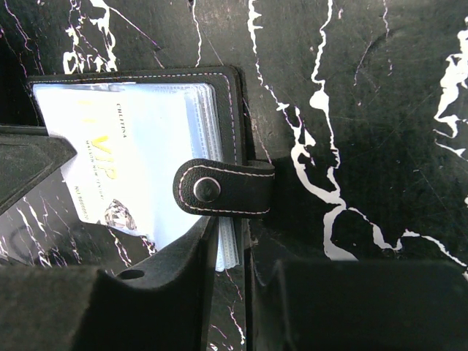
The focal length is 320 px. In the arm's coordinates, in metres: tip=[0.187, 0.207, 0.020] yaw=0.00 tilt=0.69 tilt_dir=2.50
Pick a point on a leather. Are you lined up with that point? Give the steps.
Leather: pixel (245, 180)
Going straight down, the gripper lands at: (228, 216)
Offset right in the picture ≈ 0.016 m
Offset up in the picture ≈ 0.028 m
Picture right, in the arm's axes = (cos(yaw), sin(yaw)) = (cos(0.00), sin(0.00)) = (1.000, 0.000)
Picture up, in the arm's axes = (-sin(yaw), cos(yaw)) = (0.000, 1.000)
Move = offset right × picture right + offset up × picture up = 0.016 × (1.000, 0.000) + 0.028 × (0.000, 1.000) = (0.016, 0.028) m
New position = tip + move = (0.187, 0.207) + (0.016, 0.028) = (0.203, 0.235) m
Distance to move = √(0.016² + 0.028²) = 0.032 m
Lined up (within 0.02 m)? 0.032 ≥ 0.02, so no
